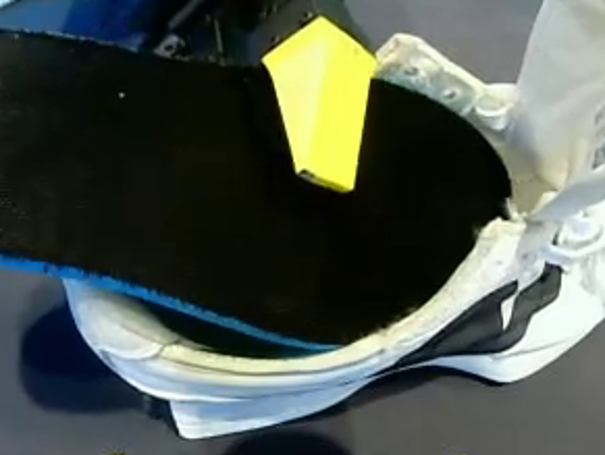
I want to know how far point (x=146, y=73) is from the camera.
8.7 cm
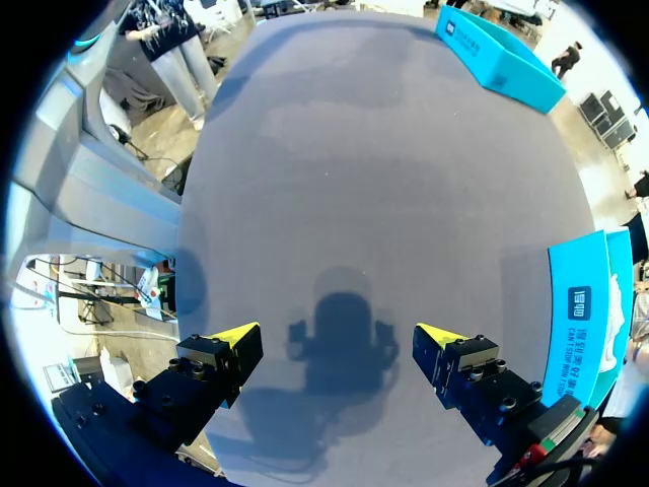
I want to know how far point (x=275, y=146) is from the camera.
29.7 cm
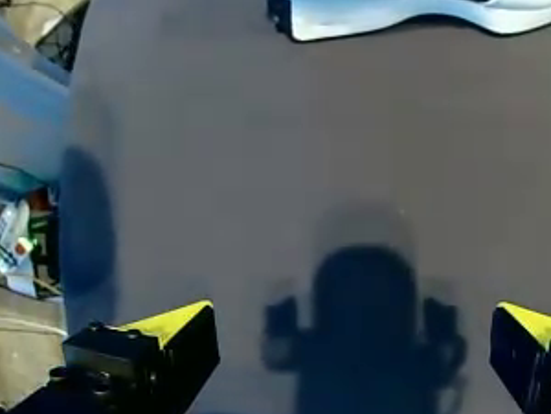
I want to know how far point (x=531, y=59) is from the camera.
22.7 cm
